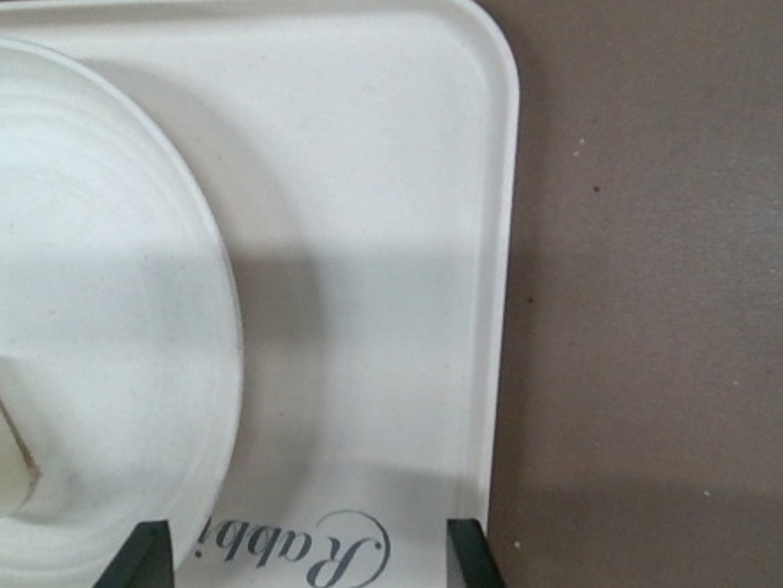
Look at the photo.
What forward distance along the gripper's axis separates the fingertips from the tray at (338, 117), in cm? 5.7 cm
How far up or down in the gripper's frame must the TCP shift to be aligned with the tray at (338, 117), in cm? up: 11.0 cm
